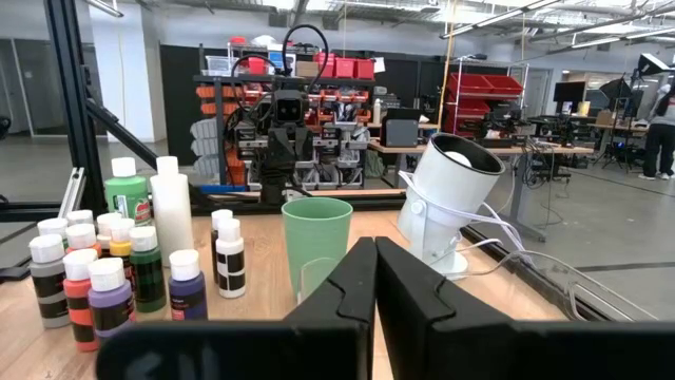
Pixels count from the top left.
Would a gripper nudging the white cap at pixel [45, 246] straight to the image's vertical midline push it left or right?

right

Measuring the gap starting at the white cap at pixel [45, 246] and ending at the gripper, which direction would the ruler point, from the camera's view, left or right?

right

